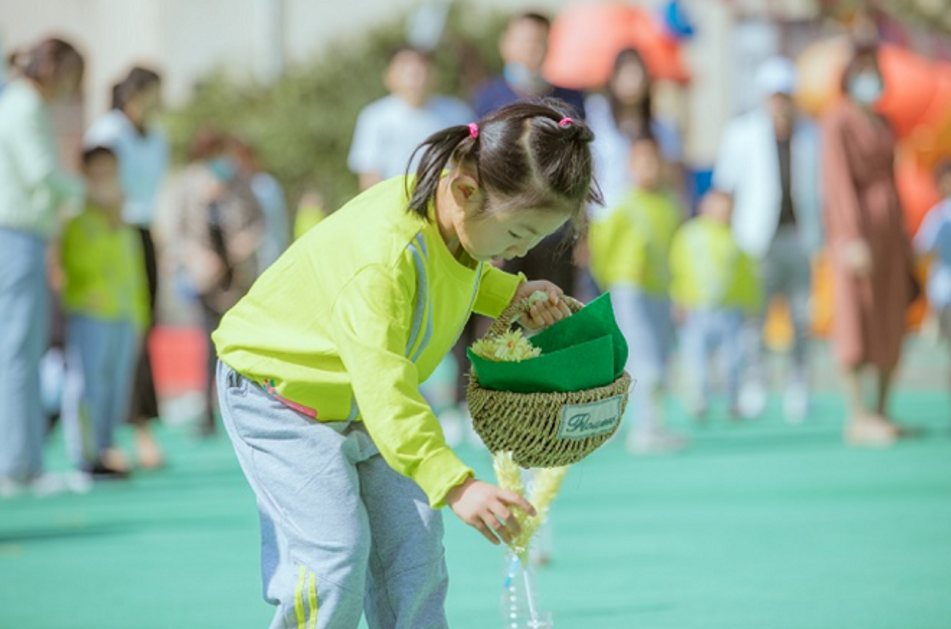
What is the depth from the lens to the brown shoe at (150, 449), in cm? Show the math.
Opposite edges: (144, 425), (152, 468)
True span across the line of sight ≈ 23.9 cm
Span in pixels = √((152 − 144)² + (468 − 425)²) = 44 px
Focal length ≈ 3480 px
Depth = focal length × true span / span in pixels = 3480 × 23.9 / 44 = 1890.3 cm
